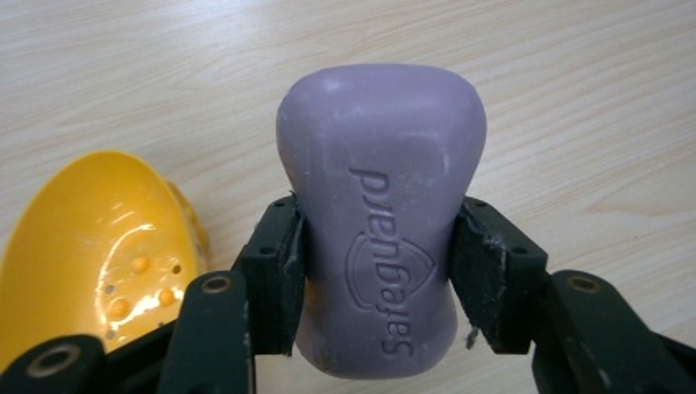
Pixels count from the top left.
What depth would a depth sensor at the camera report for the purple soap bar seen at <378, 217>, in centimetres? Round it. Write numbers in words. Eight centimetres
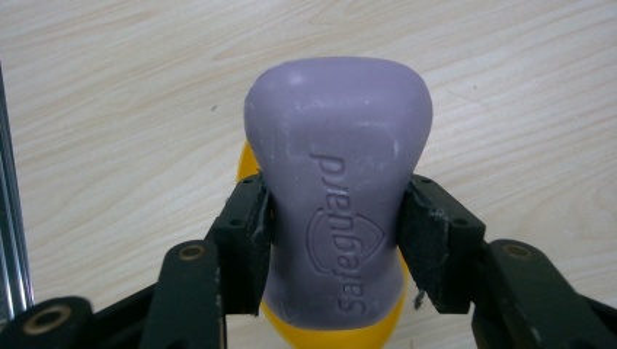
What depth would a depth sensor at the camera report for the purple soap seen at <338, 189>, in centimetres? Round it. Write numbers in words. Eight centimetres
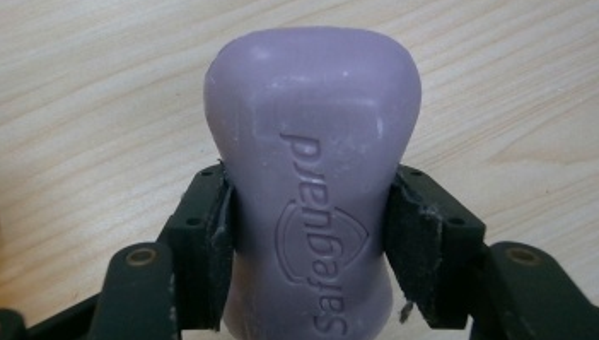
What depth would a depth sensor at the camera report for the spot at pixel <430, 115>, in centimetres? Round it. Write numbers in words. Eighteen centimetres
